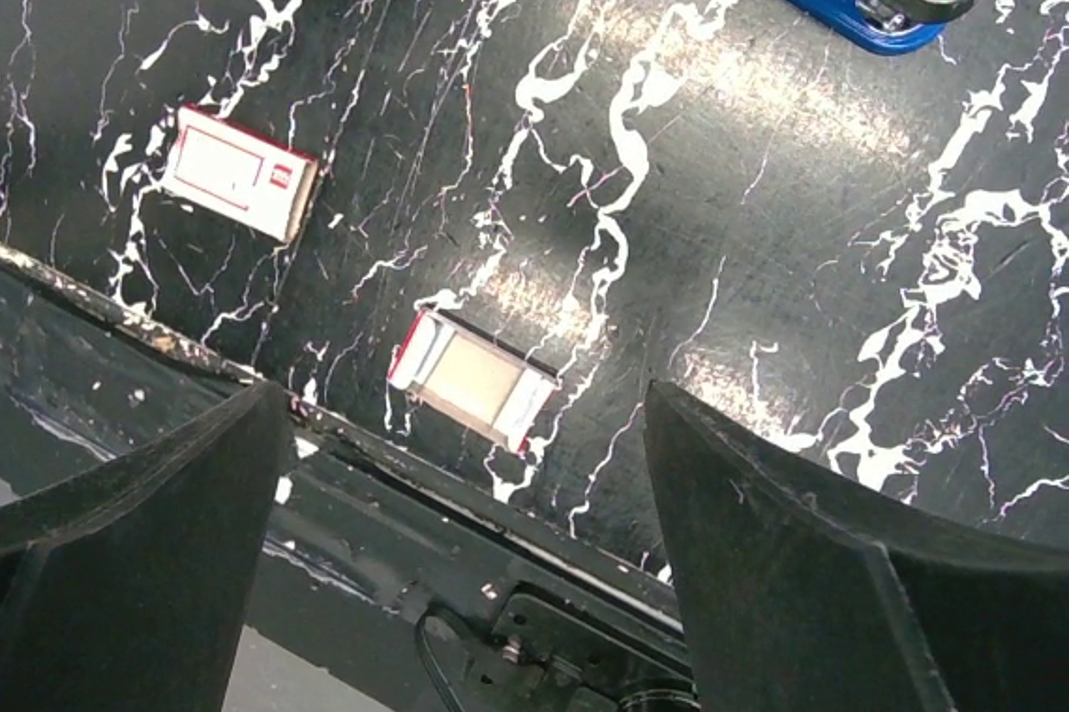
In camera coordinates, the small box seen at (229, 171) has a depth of thirty-four centimetres.
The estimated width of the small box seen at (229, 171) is four centimetres.
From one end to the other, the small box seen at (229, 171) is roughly seven centimetres.
